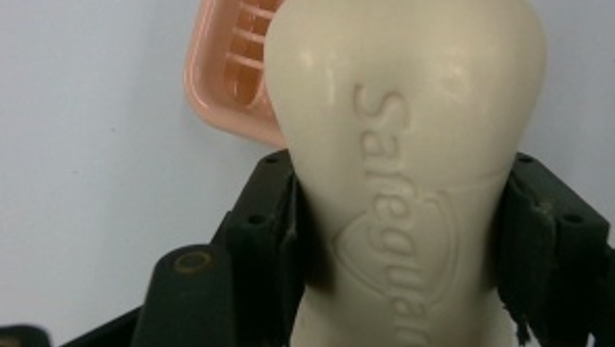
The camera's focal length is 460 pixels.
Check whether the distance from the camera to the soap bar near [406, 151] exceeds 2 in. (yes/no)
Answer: yes
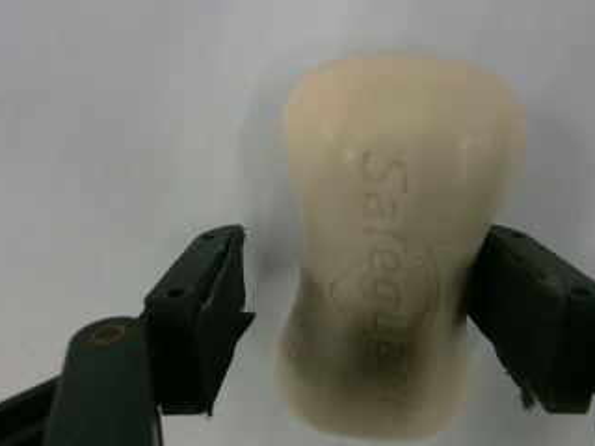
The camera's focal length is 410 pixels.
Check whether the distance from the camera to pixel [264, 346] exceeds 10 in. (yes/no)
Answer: no
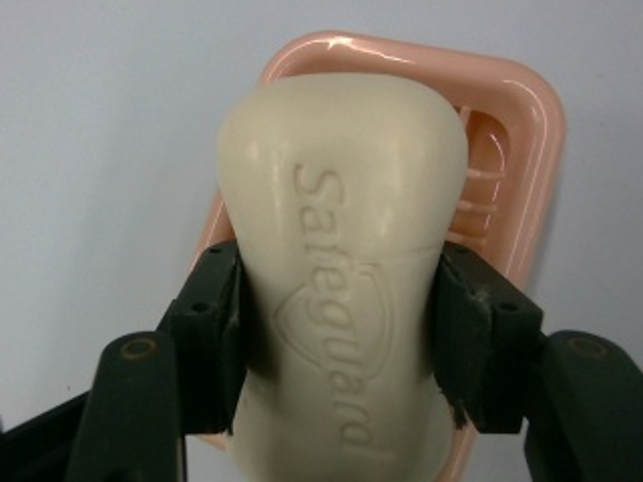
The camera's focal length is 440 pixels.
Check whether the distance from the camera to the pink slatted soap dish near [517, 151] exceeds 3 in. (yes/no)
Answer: yes
